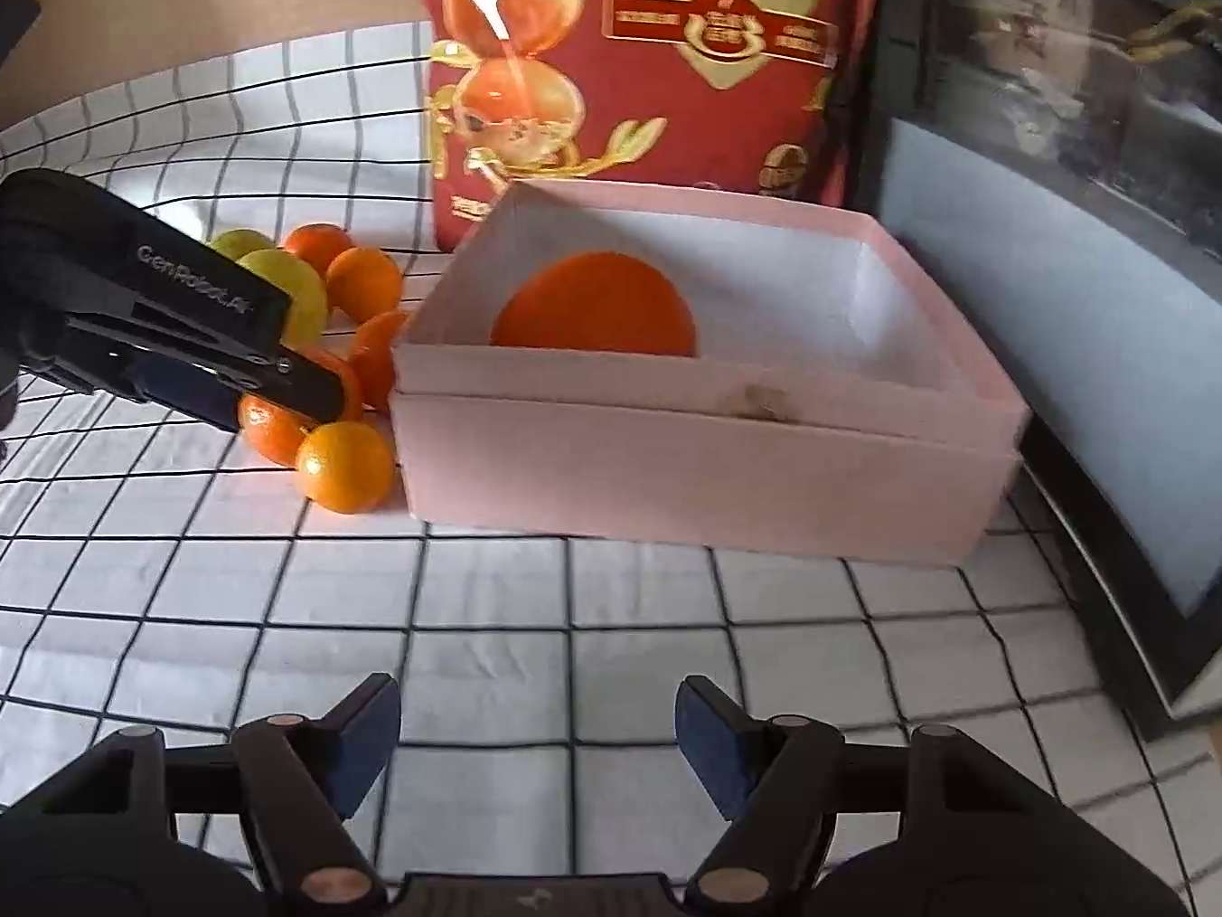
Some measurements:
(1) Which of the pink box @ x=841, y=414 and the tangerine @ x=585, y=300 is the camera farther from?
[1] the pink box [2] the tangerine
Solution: [2]
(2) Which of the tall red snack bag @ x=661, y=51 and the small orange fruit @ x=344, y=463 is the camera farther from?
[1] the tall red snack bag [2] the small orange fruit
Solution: [1]
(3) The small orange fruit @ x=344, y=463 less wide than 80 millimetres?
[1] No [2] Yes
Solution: [2]
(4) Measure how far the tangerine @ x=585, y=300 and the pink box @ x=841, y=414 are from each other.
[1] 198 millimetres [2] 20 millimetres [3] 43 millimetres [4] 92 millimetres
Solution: [4]
